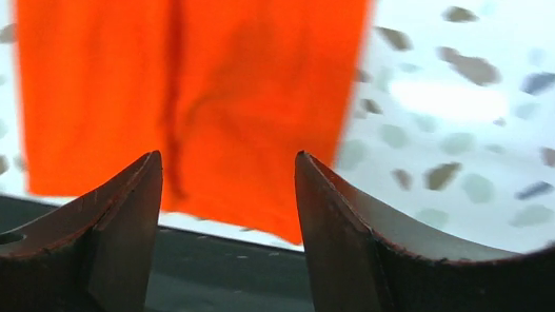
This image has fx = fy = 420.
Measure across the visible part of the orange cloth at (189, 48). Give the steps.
Actual size ~ 19.8 cm
Opposite edges: (19, 48), (358, 48)
Size in pixels = 358 - 19 = 339 px
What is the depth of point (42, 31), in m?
0.24
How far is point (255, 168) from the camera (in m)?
0.24
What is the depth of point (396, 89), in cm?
21.5
